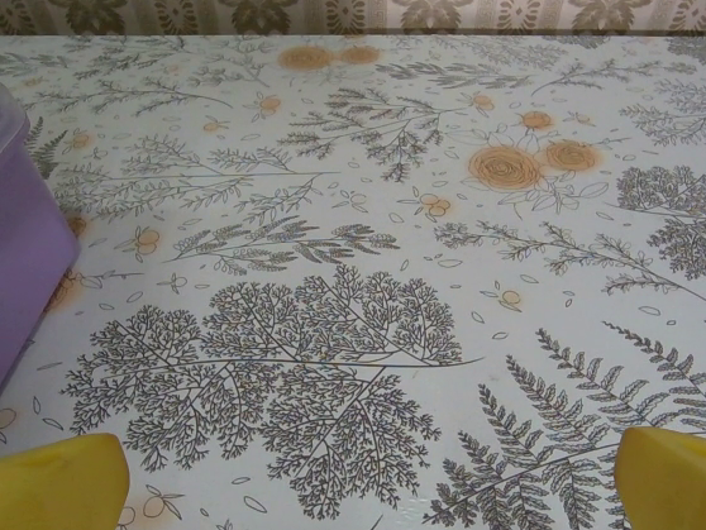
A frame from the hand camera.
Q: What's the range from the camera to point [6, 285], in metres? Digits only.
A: 0.188
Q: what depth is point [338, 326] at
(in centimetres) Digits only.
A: 20.8
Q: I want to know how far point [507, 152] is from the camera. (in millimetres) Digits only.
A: 286
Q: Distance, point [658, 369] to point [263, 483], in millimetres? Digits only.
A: 156
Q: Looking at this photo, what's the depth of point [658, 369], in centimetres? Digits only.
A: 19.0
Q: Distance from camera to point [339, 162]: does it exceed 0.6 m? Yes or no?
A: no
